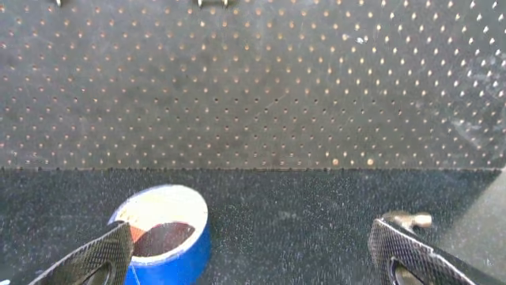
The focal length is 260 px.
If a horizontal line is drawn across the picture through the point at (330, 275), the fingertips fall above it.
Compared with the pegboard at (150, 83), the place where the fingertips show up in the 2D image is lower.
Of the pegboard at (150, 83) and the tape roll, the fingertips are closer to the tape roll.
